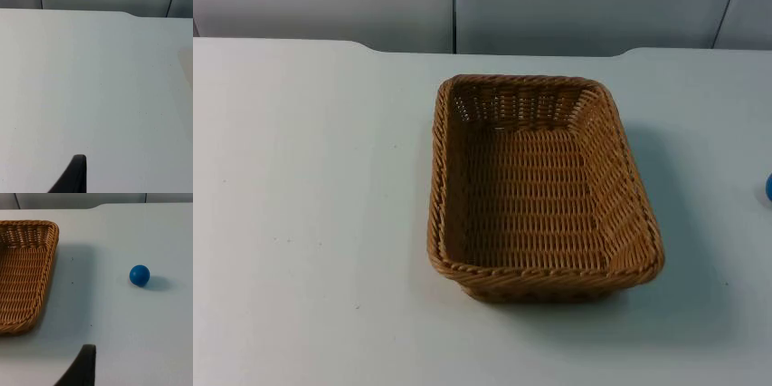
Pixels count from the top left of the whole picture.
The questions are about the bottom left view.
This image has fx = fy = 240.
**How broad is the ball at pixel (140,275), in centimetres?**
About 4.1 cm.

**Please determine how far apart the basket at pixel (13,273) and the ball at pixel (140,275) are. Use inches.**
Approximately 10.6 in.

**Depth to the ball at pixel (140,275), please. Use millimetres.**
It's 485 mm away.

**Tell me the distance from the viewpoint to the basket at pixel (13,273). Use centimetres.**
52.8 cm, roughly.

